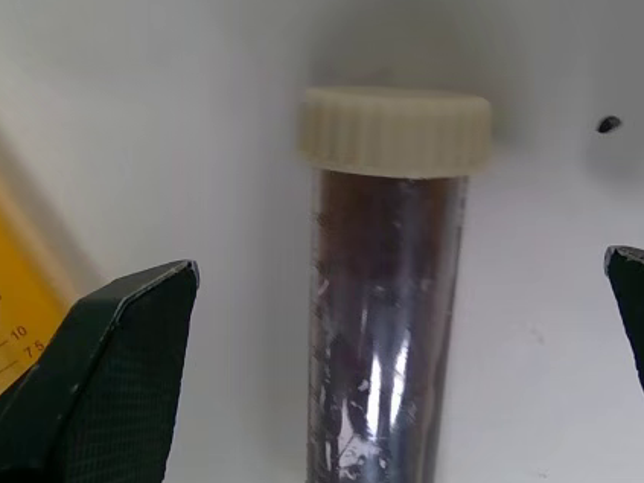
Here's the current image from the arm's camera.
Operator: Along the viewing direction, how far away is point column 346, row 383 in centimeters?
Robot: 11.3 centimeters.
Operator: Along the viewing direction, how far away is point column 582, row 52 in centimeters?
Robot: 10.2 centimeters.
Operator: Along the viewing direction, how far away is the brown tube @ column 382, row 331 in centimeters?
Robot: 10.6 centimeters.
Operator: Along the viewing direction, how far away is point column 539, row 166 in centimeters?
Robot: 10.8 centimeters.
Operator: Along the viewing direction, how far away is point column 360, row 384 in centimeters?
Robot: 11.2 centimeters.
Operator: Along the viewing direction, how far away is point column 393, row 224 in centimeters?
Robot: 9.9 centimeters.
